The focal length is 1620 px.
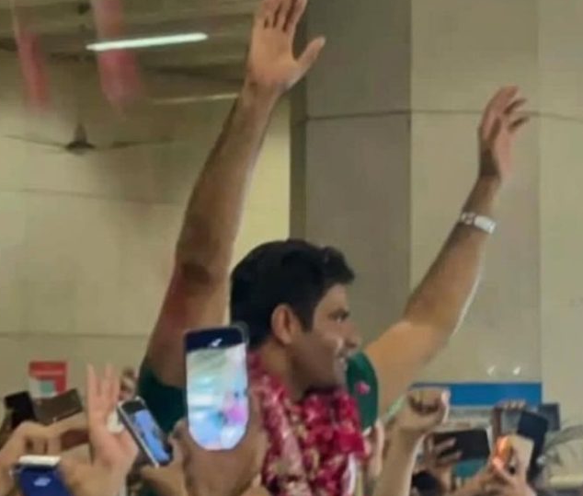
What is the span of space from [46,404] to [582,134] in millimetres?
3067

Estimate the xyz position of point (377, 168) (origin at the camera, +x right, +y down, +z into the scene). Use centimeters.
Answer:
(28, -26, 536)

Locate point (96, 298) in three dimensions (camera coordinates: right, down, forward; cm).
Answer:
(-159, 41, 1325)

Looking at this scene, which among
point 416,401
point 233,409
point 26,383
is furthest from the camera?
point 26,383

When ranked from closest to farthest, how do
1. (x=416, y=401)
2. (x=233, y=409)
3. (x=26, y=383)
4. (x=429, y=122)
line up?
(x=233, y=409), (x=416, y=401), (x=429, y=122), (x=26, y=383)

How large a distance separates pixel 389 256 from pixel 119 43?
790 cm

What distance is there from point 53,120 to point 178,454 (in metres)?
11.6

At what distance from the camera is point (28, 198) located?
13020 mm

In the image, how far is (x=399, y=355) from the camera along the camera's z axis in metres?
2.67

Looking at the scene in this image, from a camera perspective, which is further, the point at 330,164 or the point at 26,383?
the point at 26,383

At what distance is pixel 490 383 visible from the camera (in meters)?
5.27

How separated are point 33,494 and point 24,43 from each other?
11.1m

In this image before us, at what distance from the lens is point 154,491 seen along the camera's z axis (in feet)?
6.27

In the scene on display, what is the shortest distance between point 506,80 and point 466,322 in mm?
814

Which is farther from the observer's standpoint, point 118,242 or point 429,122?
point 118,242

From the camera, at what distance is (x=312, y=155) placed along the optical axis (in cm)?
550

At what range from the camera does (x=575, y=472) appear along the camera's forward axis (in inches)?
207

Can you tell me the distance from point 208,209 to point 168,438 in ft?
1.25

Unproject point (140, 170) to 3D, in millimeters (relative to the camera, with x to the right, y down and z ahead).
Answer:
(-1262, -644, 13581)

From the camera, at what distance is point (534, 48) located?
5392 millimetres

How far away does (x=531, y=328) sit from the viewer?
5314mm

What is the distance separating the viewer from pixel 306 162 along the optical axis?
5.52 meters

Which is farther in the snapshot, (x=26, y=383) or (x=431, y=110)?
(x=26, y=383)
